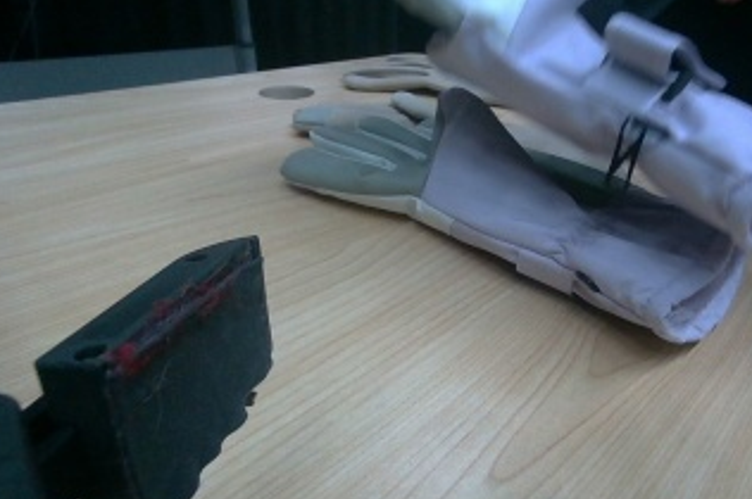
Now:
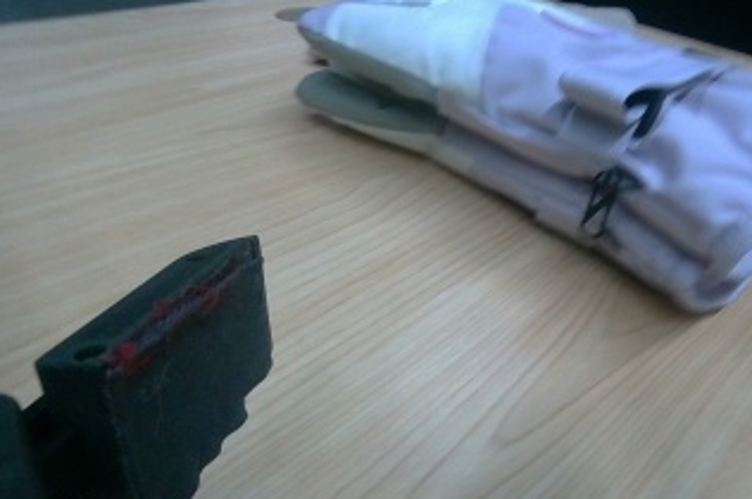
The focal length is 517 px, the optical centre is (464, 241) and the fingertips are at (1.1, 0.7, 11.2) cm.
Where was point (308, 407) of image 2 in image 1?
[306, 454]
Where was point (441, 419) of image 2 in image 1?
[437, 461]
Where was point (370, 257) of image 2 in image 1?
[359, 312]
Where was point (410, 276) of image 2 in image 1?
[399, 328]
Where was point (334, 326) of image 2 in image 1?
[328, 377]
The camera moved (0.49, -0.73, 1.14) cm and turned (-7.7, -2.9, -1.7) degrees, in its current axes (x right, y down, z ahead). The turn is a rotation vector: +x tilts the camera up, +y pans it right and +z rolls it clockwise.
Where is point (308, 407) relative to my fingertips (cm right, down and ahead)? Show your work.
In image 1: (306, 454)
Lens distortion: small
Corrected for the turn = (306, 454) rotated by (7.7, 2.9, 1.7) degrees = (336, 370)
Shift in y = 370 - 407 = -37 px
Pixels from centre = 370 - 241 = 129 px
Depth = (focal length * move down - pixels from centre * move ahead) / shift = (517 * (-0.73) - 129 * 1.14) / (-37) = (-377.41 - 147.06) / (-37) = -524.47 / (-37) = 14.2 cm
Right of the camera = (x - centre x) * depth / focal length = (308 - 464) * 14.2 / 517 = -4.3 cm
Down from the camera = (y - centre y) * depth / focal length = (407 - 241) * 14.2 / 517 = 4.6 cm
From the fingertips = (right, down, depth) - fingertips = (-4.3, 4.6, 14.2) - (1.1, 0.7, 11.2) = (-5.4, 3.9, 3.0) cm
Would the fingertips close on that exact spot? no
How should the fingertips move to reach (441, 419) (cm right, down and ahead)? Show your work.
In image 1: (437, 461)
Lens distortion: small
Corrected for the turn = (437, 461) rotated by (7.7, 2.9, 1.7) degrees = (459, 382)
Shift in y = 382 - 419 = -37 px
Pixels from centre = 382 - 241 = 141 px
Depth = (focal length * move down - pixels from centre * move ahead) / shift = (517 * (-0.73) - 141 * 1.14) / (-37) = (-377.41 - 160.74) / (-37) = -538.15 / (-37) = 14.5 cm
Right of the camera = (x - centre x) * depth / focal length = (441 - 464) * 14.5 / 517 = -0.6 cm
Down from the camera = (y - centre y) * depth / focal length = (419 - 241) * 14.5 / 517 = 5.0 cm
From the fingertips = (right, down, depth) - fingertips = (-0.6, 5.0, 14.5) - (1.1, 0.7, 11.2) = (-1.7, 4.3, 3.3) cm
Would the fingertips close on that exact spot? no
